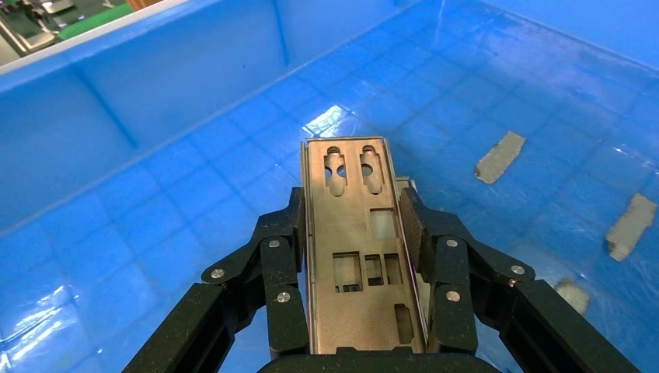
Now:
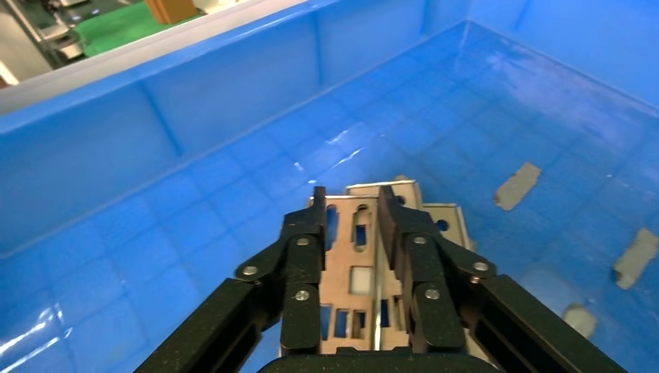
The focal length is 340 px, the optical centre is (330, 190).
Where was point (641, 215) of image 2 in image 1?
[636, 180]
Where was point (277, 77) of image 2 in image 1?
[235, 57]
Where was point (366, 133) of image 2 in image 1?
[336, 112]
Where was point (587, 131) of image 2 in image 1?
[574, 95]
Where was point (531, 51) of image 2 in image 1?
[512, 16]
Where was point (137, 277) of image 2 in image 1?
[87, 280]
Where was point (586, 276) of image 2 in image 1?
[576, 249]
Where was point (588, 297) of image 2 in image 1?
[580, 271]
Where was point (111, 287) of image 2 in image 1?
[58, 292]
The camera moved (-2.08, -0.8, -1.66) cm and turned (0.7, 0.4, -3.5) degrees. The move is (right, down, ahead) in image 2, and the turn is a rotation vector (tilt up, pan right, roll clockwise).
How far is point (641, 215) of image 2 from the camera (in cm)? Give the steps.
In image 1: (636, 180)
Lens distortion: small
Corrected for the turn = (636, 180) rotated by (-0.7, -0.4, 3.5) degrees = (632, 203)
Shift in y = 203 − 215 = -12 px
Pixels from centre = 203 − 190 = 13 px
Depth = (focal length × move down − pixels from centre × move ahead) / shift = (340 × (-0.8) − 13 × (-1.66)) / (-12) = (-272 − (-21.58)) / (-12) = -250.42 / (-12) = 20.9 cm
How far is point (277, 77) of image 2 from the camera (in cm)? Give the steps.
In image 1: (235, 57)
Lens distortion: small
Corrected for the turn = (235, 57) rotated by (-0.7, -0.4, 3.5) degrees = (241, 56)
Shift in x = 241 − 277 = -36 px
Pixels from centre = 241 − 330 = -89 px
Depth = (focal length × move right − pixels from centre × move ahead) / shift = (340 × (-2.08) − (-89) × (-1.66)) / (-36) = (-707.2 − 147.74) / (-36) = -854.94 / (-36) = 23.7 cm
